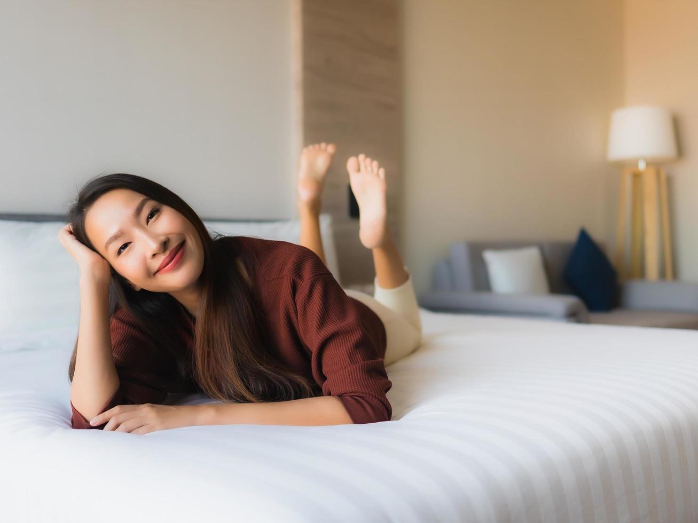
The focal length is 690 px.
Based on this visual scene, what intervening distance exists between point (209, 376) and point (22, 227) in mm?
1119

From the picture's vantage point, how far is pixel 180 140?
9.42 ft

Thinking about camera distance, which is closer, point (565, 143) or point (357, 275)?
point (357, 275)

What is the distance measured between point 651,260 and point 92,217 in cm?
409

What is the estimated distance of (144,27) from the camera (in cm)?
276

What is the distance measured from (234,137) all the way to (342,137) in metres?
0.55

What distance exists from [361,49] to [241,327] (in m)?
2.39

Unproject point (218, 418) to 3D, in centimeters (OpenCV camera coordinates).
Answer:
(-22, 27, 118)

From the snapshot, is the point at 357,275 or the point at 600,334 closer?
the point at 600,334

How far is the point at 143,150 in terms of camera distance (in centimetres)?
277

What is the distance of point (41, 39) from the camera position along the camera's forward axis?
2506 mm

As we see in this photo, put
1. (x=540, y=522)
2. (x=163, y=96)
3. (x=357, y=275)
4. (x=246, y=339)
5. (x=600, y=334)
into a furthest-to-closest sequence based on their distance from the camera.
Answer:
(x=357, y=275) → (x=163, y=96) → (x=600, y=334) → (x=246, y=339) → (x=540, y=522)

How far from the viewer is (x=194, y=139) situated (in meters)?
2.91

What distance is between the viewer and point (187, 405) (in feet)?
4.22

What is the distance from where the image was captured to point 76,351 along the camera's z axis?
1.34 m

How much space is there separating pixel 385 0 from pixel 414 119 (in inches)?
24.7

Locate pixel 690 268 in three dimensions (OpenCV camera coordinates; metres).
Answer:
(2.36, 0.05, 4.78)

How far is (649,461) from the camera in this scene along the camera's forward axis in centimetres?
110

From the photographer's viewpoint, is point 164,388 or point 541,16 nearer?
point 164,388

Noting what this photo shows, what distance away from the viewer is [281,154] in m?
3.20

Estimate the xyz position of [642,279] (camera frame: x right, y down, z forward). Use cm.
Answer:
(177, 11, 416)

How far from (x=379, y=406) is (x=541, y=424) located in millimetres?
266

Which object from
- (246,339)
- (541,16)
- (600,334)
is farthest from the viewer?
(541,16)
